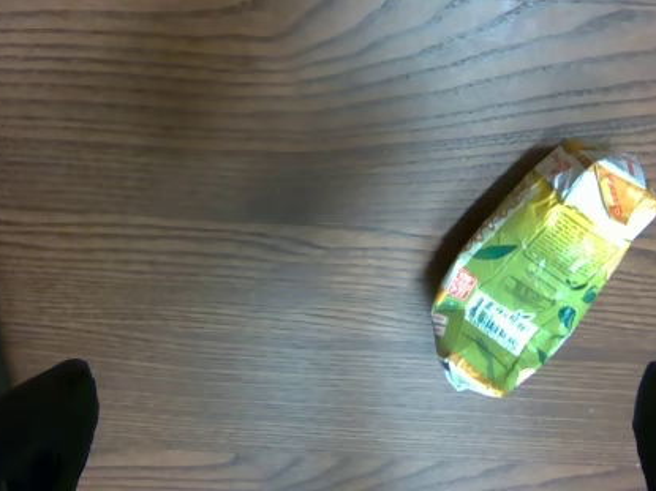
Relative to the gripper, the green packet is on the right.
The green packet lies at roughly 24 cm from the camera.
